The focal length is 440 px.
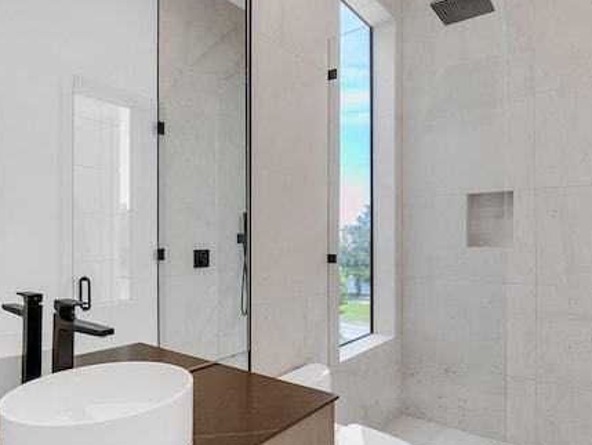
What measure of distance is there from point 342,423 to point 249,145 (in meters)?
1.19

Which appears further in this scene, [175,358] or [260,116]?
[260,116]

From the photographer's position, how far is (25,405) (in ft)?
2.52

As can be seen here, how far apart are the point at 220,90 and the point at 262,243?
57 cm

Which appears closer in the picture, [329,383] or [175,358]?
[175,358]

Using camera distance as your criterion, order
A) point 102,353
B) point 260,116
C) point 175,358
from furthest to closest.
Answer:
1. point 260,116
2. point 175,358
3. point 102,353

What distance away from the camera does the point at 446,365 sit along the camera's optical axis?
70.9 inches

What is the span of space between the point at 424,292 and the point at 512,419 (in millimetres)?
1009

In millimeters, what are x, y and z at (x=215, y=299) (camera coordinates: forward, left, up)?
(1456, 264, -254)

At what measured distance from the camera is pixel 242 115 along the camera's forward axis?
1.59m

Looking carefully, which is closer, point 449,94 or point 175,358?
point 175,358

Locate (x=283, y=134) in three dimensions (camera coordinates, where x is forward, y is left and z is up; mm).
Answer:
(1790, 49, 351)

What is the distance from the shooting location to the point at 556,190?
2193 mm

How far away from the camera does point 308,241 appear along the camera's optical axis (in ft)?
6.20

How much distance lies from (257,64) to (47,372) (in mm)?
1238

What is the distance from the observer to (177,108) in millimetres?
1270

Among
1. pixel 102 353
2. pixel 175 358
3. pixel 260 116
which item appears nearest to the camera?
pixel 102 353

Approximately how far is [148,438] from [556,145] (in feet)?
7.51

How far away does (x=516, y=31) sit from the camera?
89.1 inches

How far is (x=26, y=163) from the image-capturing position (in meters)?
0.88

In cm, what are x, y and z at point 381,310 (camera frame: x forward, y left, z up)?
(189, -37, -38)

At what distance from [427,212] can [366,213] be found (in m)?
0.26

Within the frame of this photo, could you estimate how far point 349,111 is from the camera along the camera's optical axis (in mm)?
1957
